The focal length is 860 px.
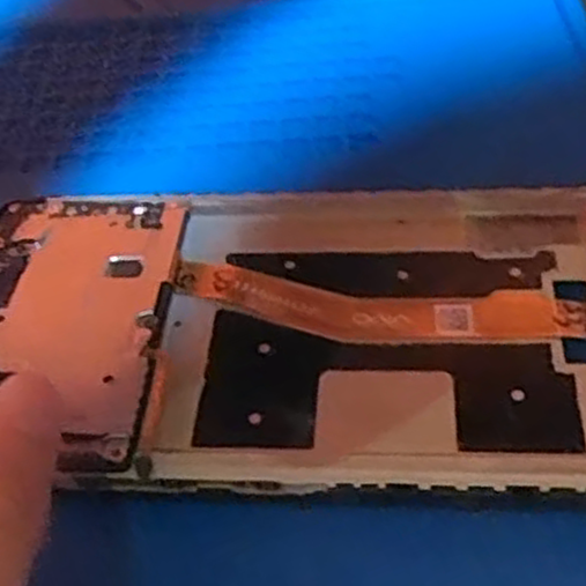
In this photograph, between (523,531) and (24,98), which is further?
(24,98)

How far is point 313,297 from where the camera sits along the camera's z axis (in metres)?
0.17

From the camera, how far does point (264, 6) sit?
9.78 inches

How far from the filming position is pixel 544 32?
0.23m

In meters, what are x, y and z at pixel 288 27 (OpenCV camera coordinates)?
(-0.001, -0.075, 0.241)

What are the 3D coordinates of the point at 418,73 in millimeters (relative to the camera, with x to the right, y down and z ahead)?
(33, -58, 224)

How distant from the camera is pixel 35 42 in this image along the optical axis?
0.25m

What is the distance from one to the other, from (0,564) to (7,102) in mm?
156

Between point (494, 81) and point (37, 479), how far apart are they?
152 mm

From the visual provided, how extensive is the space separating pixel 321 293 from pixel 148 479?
5.0 centimetres

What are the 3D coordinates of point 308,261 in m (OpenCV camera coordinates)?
(0.003, -0.007, 0.178)

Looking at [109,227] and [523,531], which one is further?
[109,227]

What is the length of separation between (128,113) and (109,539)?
116 mm

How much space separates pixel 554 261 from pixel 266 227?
0.197ft

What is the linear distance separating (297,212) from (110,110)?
2.71 inches

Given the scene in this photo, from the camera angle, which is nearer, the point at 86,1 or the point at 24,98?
the point at 24,98

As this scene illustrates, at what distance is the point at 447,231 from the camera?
18.0 cm

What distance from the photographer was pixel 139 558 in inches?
5.74

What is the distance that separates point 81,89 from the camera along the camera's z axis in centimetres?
23.1

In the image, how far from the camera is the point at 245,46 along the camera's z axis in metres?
0.24

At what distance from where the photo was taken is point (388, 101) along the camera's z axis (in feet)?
0.71

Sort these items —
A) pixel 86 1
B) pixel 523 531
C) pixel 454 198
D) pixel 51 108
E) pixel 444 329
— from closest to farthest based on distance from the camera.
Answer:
1. pixel 523 531
2. pixel 444 329
3. pixel 454 198
4. pixel 51 108
5. pixel 86 1

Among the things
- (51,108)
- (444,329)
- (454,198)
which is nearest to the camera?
(444,329)
